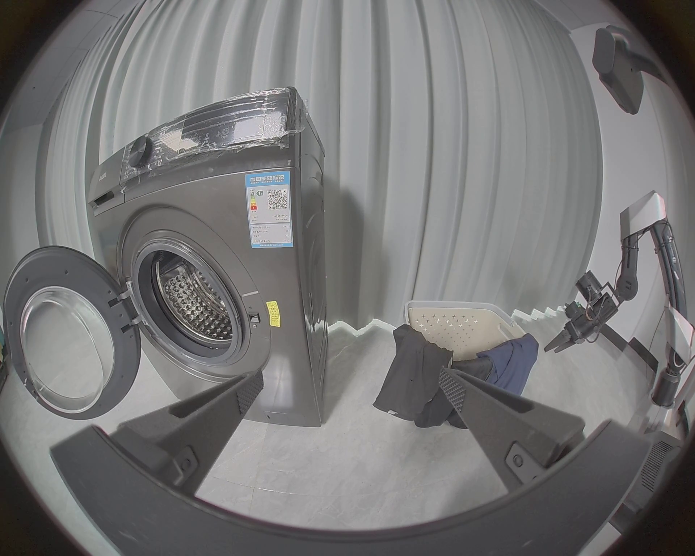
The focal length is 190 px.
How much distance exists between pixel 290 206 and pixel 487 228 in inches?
37.52

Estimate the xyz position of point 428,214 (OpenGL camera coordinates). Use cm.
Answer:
(39.2, 30.4, -83.8)

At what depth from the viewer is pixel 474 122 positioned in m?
0.630

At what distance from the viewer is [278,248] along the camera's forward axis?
27.4 centimetres

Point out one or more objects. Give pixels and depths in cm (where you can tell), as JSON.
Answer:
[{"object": "navy garment", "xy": [516, 359]}, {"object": "beige laundry basket", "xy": [500, 312], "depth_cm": 55.4}, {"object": "black garment", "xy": [412, 372], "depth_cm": 41.8}, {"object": "grey washing machine", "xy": [217, 253], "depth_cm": 28.1}]

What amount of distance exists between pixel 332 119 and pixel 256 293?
73.9 centimetres

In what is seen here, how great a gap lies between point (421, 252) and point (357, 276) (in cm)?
35.3

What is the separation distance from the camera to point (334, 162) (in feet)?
2.301

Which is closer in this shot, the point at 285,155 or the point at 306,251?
the point at 285,155

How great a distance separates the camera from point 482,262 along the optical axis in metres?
0.869

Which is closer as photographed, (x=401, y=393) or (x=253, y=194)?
(x=253, y=194)

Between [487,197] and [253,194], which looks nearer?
[253,194]

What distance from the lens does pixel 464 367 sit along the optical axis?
0.395 meters

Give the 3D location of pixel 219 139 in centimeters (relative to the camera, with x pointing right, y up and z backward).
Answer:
(-18.1, 19.7, -19.6)

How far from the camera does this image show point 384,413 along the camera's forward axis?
1.888 ft

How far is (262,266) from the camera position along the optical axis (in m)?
0.286

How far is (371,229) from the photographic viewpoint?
0.784 metres

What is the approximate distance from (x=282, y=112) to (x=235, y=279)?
0.892ft
